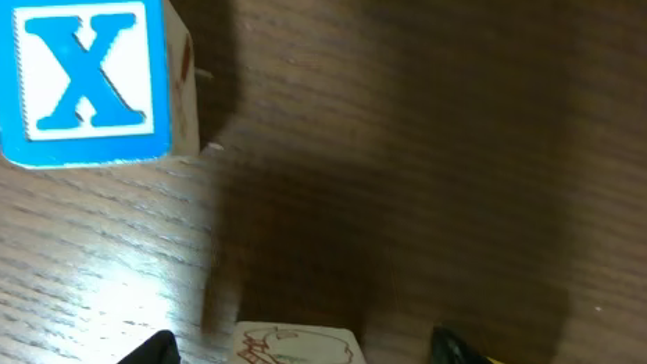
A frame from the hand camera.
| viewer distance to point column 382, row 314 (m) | 0.113 |
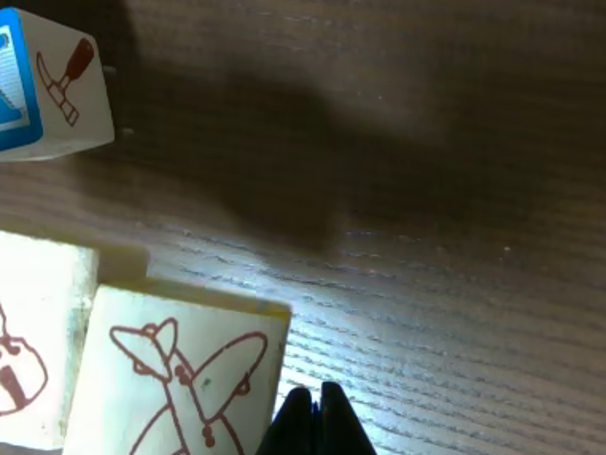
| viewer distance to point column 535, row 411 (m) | 0.131 |
